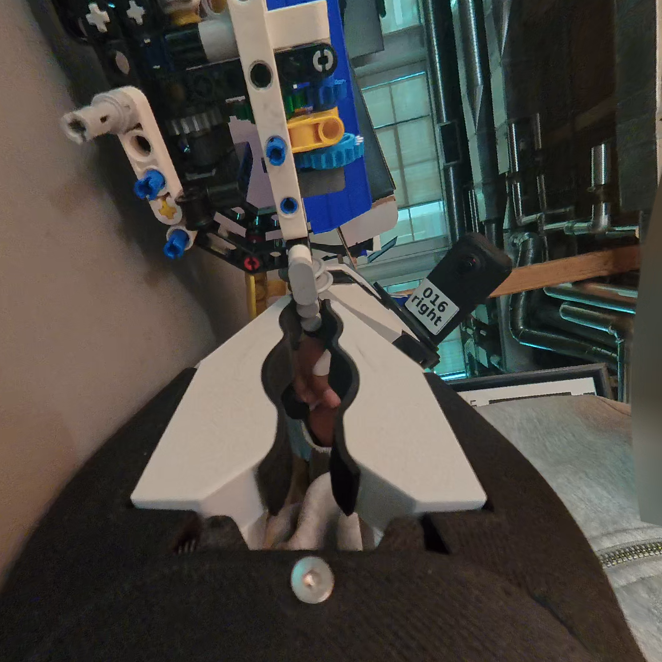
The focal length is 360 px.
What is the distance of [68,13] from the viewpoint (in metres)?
0.09

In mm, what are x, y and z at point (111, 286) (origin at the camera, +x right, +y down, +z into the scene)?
(-60, -12, 94)

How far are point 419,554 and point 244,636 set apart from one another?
0.087 feet

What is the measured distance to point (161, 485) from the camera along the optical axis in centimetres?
6.5

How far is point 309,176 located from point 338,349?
0.192ft

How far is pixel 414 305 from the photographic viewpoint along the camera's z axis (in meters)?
0.31

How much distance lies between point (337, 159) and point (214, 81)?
4.0cm

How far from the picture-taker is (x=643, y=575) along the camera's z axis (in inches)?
7.12

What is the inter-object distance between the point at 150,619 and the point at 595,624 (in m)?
0.06

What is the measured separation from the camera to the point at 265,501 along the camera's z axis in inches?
2.74

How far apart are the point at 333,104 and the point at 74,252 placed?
81 mm

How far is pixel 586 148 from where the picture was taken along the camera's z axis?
3449 millimetres

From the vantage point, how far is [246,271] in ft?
0.43

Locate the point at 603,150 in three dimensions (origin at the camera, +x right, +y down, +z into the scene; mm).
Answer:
(1871, -1250, 2575)

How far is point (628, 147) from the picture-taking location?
7.678 ft

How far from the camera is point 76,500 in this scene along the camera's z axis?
62mm

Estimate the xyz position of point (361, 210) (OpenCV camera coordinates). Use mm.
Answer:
(34, -145, 435)
